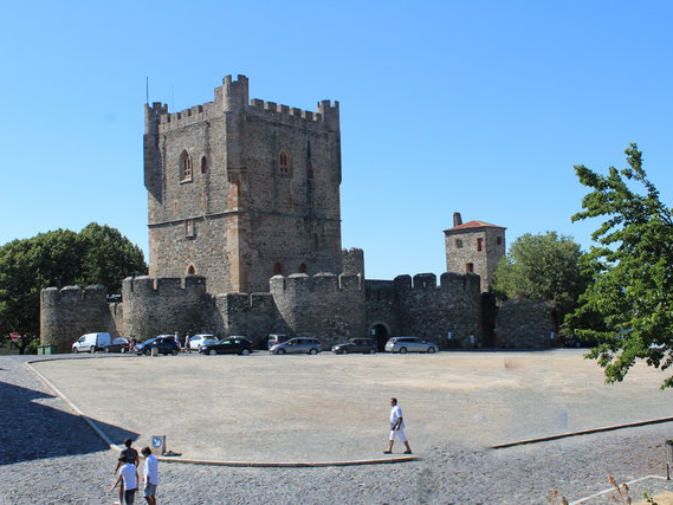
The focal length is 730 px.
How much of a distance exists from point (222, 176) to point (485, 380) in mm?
24772

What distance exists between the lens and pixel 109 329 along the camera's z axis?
41.3m

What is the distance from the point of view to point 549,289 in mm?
45529

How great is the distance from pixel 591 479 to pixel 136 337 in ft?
97.3

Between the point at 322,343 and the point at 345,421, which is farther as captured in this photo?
the point at 322,343

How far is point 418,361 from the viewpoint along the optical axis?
32.0 m

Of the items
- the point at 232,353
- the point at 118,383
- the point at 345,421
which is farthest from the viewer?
the point at 232,353

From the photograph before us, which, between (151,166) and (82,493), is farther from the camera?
(151,166)

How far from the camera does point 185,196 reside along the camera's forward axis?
46370mm

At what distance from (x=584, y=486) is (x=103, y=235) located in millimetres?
47887

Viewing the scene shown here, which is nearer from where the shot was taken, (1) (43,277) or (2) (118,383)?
(2) (118,383)

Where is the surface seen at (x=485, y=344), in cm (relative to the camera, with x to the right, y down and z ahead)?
(904, 559, 4417)

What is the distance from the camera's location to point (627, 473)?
42.1 feet

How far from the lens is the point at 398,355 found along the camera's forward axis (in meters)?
36.5

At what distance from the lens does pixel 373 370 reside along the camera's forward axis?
27376 mm

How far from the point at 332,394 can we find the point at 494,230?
56880mm

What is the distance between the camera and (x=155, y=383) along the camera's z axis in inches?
889

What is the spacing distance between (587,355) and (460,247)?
60697 mm

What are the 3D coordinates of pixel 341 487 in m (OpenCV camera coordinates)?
(0.08, 3.91, 12.13)

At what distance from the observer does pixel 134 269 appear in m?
54.4

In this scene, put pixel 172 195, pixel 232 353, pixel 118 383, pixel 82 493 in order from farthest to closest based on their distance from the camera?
pixel 172 195
pixel 232 353
pixel 118 383
pixel 82 493

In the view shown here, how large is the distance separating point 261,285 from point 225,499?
108ft

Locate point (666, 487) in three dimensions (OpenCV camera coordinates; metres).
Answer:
(5.51, 3.93, 12.12)
